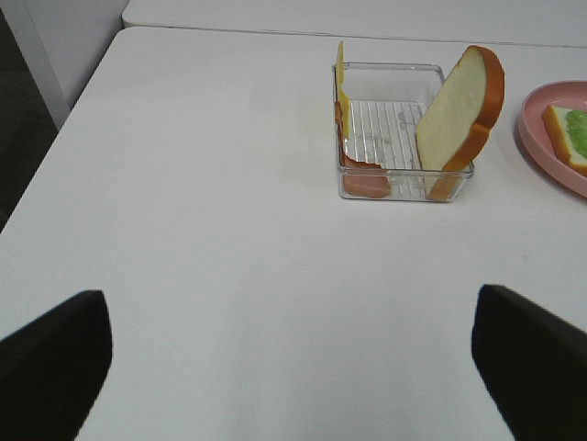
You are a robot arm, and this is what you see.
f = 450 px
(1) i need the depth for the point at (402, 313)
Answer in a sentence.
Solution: The estimated depth of the point at (402, 313) from the camera is 39.0 cm.
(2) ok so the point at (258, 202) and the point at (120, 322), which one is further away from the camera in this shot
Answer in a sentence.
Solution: Out of the point at (258, 202) and the point at (120, 322), the one further from the camera is the point at (258, 202).
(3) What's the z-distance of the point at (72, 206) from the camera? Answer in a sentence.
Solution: Relative to the camera, the point at (72, 206) sits at a depth of 45.6 cm.
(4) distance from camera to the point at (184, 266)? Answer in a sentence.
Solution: The point at (184, 266) is at a depth of 41.4 cm.
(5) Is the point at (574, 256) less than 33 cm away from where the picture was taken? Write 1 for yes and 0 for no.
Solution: 0
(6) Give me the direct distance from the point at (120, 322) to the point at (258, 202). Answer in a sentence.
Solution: The point at (258, 202) lies at a distance from the point at (120, 322) of about 17.1 cm.
